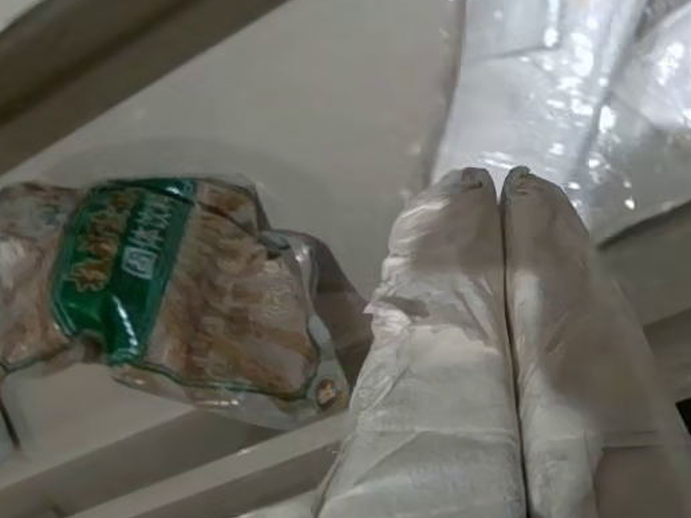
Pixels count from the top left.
Question: I'm about to grab the green label near (129,218). How wide is it?
Answer: roughly 69 mm

Question: What's the z-distance of the green label near (129,218) from the camera?
Answer: roughly 561 mm

